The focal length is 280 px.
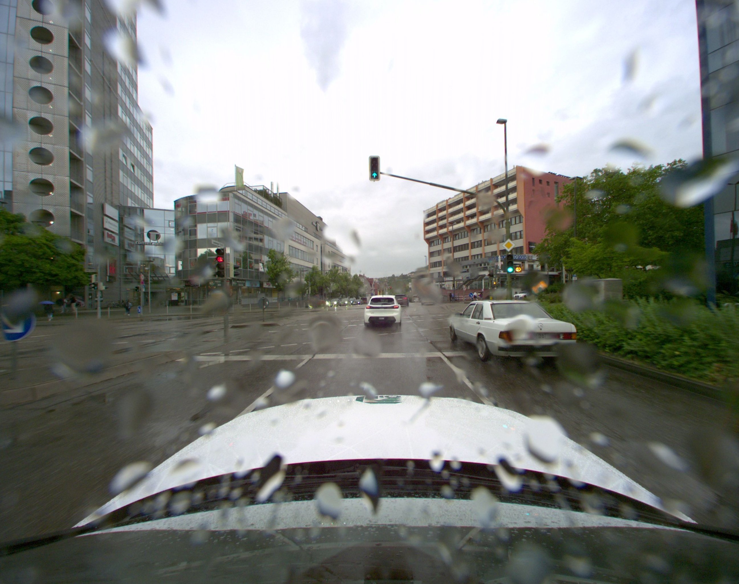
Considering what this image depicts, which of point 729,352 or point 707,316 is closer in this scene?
point 729,352

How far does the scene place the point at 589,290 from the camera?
8621 millimetres

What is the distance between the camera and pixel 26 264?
24.9 m

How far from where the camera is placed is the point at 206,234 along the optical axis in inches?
1540

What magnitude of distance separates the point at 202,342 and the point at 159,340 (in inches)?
72.1

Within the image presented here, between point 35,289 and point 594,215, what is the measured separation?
65.2 metres

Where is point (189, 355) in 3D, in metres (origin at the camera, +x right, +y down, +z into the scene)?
(-4.78, 1.65, 7.14)

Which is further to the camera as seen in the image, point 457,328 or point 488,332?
point 457,328

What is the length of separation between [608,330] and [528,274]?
62.8 m

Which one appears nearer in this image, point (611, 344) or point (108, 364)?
point (108, 364)

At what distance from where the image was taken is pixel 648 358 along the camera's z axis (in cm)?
529

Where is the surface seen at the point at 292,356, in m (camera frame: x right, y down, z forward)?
(-2.04, 1.61, 6.85)

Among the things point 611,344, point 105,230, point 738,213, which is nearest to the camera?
point 611,344

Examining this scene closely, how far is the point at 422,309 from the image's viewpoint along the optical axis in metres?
23.9

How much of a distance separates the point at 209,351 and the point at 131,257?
5081 centimetres

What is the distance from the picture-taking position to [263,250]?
4716 cm

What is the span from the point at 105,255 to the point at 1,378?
160 feet

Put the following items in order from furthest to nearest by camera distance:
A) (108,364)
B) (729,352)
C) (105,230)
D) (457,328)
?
(105,230) > (457,328) > (108,364) > (729,352)

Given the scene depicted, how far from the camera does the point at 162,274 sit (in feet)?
151

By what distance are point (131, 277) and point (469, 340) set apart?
5598 cm

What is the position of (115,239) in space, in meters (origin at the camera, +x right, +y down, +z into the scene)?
(-39.62, -7.65, 42.26)

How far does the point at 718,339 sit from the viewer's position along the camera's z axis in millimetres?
4268

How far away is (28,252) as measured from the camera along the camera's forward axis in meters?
27.8
